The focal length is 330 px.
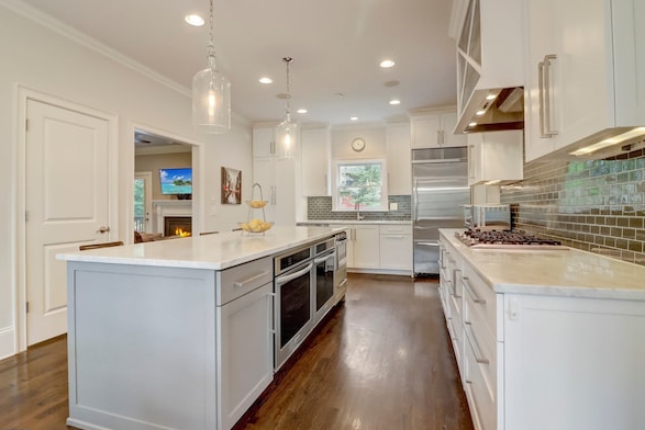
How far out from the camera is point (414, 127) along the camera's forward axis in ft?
17.5

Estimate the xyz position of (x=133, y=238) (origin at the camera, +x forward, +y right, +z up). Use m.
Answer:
(3.52, -2.04, -0.26)

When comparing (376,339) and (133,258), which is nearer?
(133,258)

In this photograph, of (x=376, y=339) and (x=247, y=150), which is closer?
(x=376, y=339)

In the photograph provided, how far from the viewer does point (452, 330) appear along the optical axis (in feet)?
8.14

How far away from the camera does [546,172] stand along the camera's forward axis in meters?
2.22

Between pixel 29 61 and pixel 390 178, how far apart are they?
4733mm

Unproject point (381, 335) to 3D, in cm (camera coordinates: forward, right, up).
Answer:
(288, 51, -104)

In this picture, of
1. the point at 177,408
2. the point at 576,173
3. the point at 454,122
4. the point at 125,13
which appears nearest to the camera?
the point at 177,408

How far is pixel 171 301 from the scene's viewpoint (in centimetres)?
144

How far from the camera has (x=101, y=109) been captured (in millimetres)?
3164

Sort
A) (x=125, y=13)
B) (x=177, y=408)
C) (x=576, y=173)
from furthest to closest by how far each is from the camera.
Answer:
(x=125, y=13), (x=576, y=173), (x=177, y=408)

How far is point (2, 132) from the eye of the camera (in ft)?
7.83

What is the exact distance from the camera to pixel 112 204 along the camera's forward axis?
3282mm

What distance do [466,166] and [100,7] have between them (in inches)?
185

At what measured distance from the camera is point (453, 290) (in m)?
2.41

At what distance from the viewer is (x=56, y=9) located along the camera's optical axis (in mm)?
2565

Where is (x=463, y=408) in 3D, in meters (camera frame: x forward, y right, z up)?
(1.81, 0.76, -1.05)

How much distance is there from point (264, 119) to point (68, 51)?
3.25 m

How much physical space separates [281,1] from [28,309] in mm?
3112

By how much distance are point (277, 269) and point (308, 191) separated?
170 inches

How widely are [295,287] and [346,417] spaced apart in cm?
83

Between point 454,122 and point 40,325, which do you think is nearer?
point 40,325
